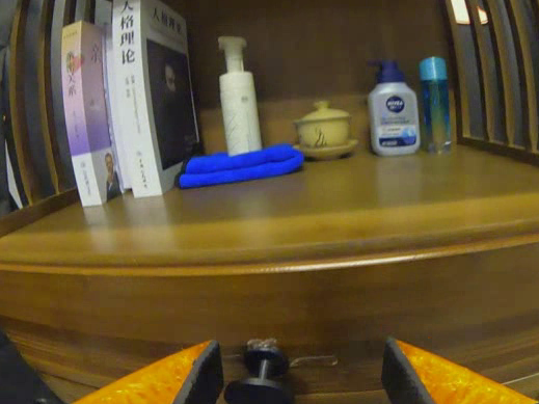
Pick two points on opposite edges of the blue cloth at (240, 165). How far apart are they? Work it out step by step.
True size ≈ 12.8 cm
Endpoints: (182, 174), (304, 157)
Apparent size = √((304 - 182)² + (174 - 157)²) = 123 px
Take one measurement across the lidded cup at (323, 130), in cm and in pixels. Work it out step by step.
True size ≈ 6.7 cm
Endpoints: (296, 133), (351, 128)
Apparent size = √((351 - 296)² + (133 - 128)²) = 55 px
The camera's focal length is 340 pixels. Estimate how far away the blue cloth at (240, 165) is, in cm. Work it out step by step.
Depth = focal length · true size / apparent size = 340 · 12.8 / 123 = 35.4 cm
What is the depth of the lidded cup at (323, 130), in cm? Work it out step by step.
Depth = focal length · true size / apparent size = 340 · 6.7 / 55 = 41.4 cm
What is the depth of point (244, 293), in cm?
16.9
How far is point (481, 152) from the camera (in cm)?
39.1
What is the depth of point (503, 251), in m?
0.159
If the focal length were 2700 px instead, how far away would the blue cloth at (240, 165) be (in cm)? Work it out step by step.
Depth = focal length · true size / apparent size = 2700 · 12.8 / 123 = 281.0 cm
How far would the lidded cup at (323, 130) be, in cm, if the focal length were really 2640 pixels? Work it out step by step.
Depth = focal length · true size / apparent size = 2640 · 6.7 / 55 = 321.6 cm
